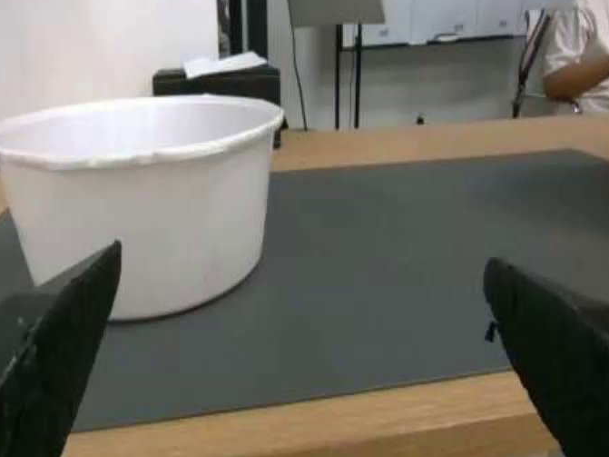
<question>Relative to the camera, is the bowl at (135,191) nearer than the surface at (256,303)? Return a boolean.</question>
<answer>True</answer>
<question>Relative to the camera, is the surface at (606,134) nearer than the surface at (539,312)? Return a boolean.</question>
<answer>False</answer>
<question>Relative to the camera, is the surface at (306,274) nearer than the surface at (252,63)? Return a boolean.</question>
<answer>True</answer>
<question>Relative to the camera, is the surface at (578,143) nearer than the surface at (600,13)? Return a boolean.</question>
<answer>True</answer>
<question>How far is the surface at (252,63) located from the bowl at (135,191)?</question>
<answer>Approx. 19.1 inches</answer>
<question>Please compute the straight-line distance between the surface at (578,143) and the surface at (539,312).</question>
<answer>Approx. 29.9 inches</answer>
